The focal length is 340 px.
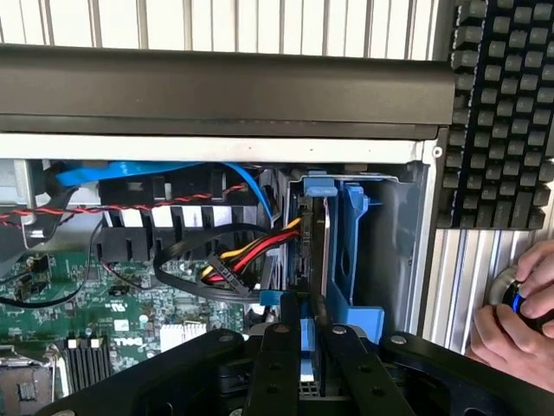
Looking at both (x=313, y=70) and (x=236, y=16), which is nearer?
(x=313, y=70)

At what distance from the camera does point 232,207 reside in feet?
0.767

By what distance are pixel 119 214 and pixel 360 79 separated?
175mm

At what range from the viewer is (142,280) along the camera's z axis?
32.6cm

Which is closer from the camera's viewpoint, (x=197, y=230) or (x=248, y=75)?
(x=248, y=75)

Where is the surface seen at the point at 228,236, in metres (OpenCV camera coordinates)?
(-0.034, 0.017, 0.245)

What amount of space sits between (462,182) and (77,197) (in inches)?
12.63

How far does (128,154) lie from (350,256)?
143 mm

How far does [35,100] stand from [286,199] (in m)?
0.124

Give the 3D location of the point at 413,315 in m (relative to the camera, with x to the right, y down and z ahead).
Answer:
(0.075, 0.057, 0.186)

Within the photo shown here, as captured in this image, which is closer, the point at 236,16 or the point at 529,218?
the point at 236,16

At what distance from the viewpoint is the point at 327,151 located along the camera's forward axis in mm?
159

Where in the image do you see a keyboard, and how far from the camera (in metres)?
(502, 113), 0.303 metres

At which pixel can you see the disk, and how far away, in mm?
(313, 229), 186 mm

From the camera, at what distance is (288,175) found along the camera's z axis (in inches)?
7.50

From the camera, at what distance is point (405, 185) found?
199mm

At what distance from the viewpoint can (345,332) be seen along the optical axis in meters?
0.108

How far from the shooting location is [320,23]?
312 millimetres

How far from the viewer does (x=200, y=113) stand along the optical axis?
15.0 centimetres
